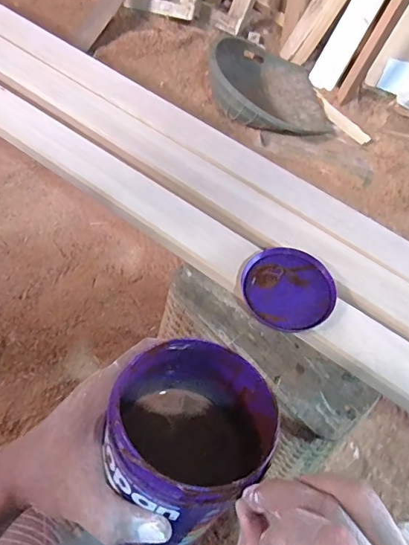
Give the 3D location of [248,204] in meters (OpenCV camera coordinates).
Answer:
(0.060, -0.093, 0.580)

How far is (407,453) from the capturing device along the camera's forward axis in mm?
897

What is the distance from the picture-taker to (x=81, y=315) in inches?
40.05

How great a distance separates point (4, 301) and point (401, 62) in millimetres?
1464

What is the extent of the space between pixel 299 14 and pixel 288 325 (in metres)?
1.514

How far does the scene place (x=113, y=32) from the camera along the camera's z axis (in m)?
1.632

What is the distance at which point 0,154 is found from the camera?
127.7cm

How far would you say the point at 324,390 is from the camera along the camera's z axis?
0.485 metres

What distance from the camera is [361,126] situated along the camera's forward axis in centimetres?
142.8

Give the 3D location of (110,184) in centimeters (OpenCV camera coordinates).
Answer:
(-13.5, -12.8, 62.2)

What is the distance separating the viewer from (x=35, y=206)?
1197mm

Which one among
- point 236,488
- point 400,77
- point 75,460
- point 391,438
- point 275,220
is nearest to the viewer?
point 236,488

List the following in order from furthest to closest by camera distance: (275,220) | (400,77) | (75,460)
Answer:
(400,77)
(275,220)
(75,460)

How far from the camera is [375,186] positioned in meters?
1.267

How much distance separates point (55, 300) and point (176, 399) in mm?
748

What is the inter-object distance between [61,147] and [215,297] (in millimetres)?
325

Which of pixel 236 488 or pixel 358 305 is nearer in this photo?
pixel 236 488

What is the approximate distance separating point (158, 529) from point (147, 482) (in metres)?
0.041

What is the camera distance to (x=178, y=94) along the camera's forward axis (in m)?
1.491

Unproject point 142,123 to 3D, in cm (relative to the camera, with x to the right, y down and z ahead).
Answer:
(-9.6, -23.1, 66.3)

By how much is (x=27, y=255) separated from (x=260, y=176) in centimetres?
72.2

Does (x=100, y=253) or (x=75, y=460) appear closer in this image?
(x=75, y=460)
